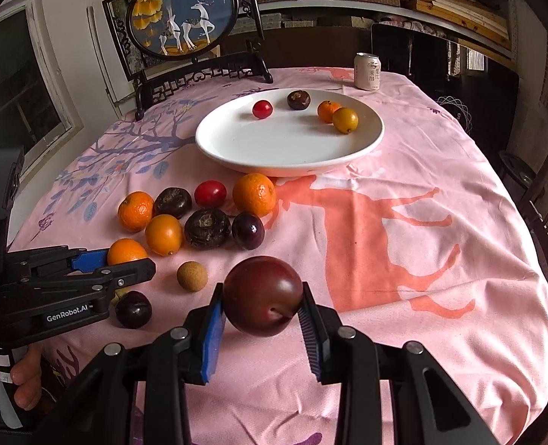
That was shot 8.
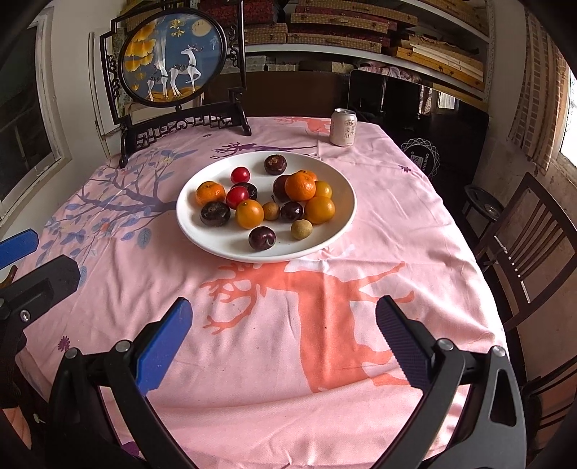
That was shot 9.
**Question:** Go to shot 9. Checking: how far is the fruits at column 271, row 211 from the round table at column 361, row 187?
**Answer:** 7.1 in.

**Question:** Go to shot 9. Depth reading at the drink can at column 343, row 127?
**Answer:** 18.7 in.

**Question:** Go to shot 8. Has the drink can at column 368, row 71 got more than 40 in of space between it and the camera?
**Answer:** No.

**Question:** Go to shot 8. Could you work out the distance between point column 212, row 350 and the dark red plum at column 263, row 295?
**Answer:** 1.3 in.

